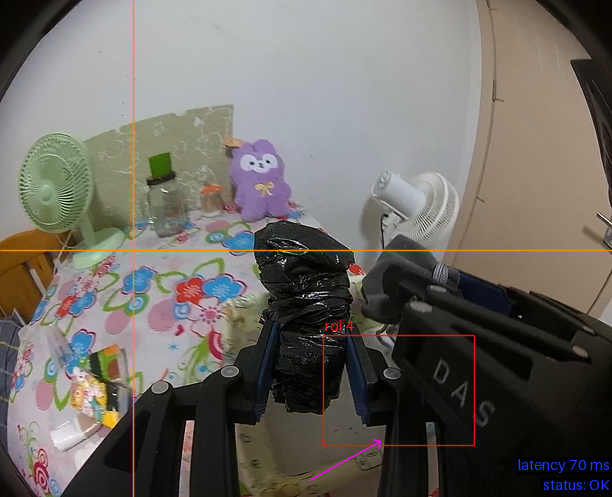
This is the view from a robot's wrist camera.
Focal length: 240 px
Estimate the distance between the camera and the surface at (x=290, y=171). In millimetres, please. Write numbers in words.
six hundred forty-seven millimetres
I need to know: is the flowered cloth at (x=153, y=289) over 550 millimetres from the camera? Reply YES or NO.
NO
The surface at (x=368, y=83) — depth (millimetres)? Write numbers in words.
five hundred fifty-three millimetres
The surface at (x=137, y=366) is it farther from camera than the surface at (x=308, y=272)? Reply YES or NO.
YES
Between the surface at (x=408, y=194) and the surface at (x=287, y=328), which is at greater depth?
the surface at (x=408, y=194)
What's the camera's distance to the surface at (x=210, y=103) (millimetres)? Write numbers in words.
four hundred forty-eight millimetres
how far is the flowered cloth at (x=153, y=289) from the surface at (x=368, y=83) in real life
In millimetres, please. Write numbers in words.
seven hundred ninety-one millimetres
